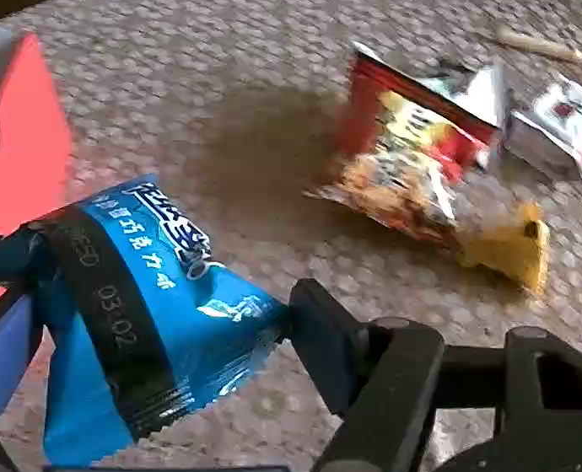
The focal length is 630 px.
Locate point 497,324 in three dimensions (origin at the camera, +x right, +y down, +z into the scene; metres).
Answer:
(0.121, 0.054, 0.353)

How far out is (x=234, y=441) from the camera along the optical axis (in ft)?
1.032

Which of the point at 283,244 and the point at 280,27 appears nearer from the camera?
the point at 283,244

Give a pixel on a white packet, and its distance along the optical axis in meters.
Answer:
(565, 132), 0.404 meters

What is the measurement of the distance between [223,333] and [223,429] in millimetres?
208

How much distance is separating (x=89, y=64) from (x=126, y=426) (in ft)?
1.552

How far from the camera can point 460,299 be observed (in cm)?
36.6

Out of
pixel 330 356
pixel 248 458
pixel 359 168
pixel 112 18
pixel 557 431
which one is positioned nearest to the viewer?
pixel 557 431

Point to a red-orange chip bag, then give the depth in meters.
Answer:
[417, 160], 0.369 meters

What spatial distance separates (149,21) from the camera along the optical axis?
56.7 centimetres

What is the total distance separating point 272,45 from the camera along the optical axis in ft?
1.742

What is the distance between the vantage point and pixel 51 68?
526 millimetres

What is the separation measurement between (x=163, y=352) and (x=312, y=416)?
0.216m

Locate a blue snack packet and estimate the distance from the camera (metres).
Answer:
[148, 303], 0.124 metres

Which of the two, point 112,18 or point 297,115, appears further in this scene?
point 112,18

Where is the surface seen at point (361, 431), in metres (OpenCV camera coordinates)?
(0.009, 0.023, 0.072)

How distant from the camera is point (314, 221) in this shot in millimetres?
408

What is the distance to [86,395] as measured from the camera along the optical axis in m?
0.118

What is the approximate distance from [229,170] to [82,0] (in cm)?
31.2

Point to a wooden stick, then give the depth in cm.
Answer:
(540, 45), 50.6 cm

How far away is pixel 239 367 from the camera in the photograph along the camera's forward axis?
132mm
